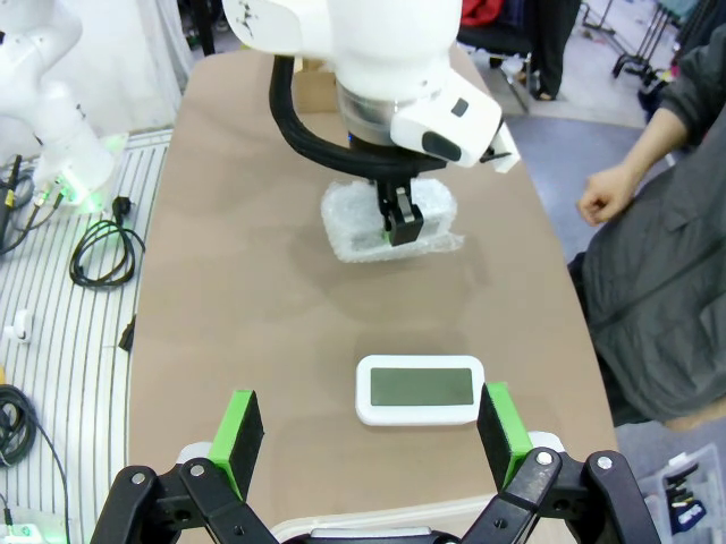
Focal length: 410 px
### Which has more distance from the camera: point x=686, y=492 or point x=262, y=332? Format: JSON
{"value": "point x=686, y=492"}

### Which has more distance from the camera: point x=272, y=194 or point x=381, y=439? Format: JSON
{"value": "point x=272, y=194"}

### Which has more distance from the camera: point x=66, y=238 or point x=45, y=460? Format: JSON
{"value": "point x=66, y=238"}

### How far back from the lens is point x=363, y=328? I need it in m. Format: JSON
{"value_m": 0.496}

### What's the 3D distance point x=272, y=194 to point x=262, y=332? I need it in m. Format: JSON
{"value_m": 0.215}

